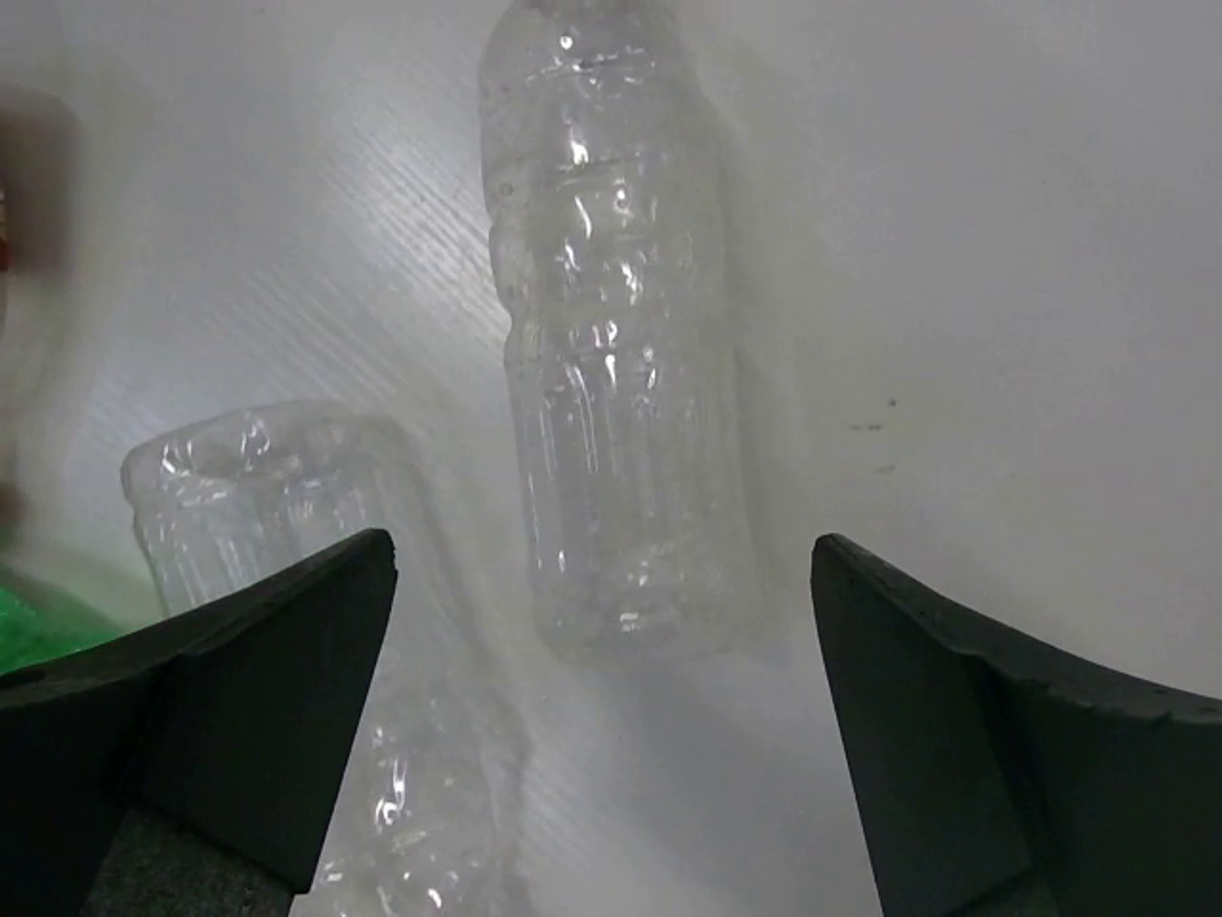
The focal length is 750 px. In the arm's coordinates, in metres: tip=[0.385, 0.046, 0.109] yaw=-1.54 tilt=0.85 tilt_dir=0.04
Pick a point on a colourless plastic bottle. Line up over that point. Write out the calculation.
Colourless plastic bottle: pixel (600, 157)
Spot straight below the gripper: (614, 509)
Offset right in the image ~ -0.006 m
Offset up in the image ~ 0.111 m
Image right, in the arm's axes = (cos(yaw), sin(yaw)) = (cos(-1.54), sin(-1.54)) = (0.031, -1.000)
Image up, in the arm's axes = (-sin(yaw), cos(yaw)) = (1.000, 0.031)
Move = offset right * image right + offset up * image up = -0.006 * (0.031, -1.000) + 0.111 * (1.000, 0.031) = (0.111, 0.009) m
Target = tip + move = (0.385, 0.046) + (0.111, 0.009) = (0.496, 0.055) m
Length of the move = sqrt(0.111**2 + 0.009**2) = 0.111 m
Lined up already (within 0.02 m)? 0.111 >= 0.02, so no
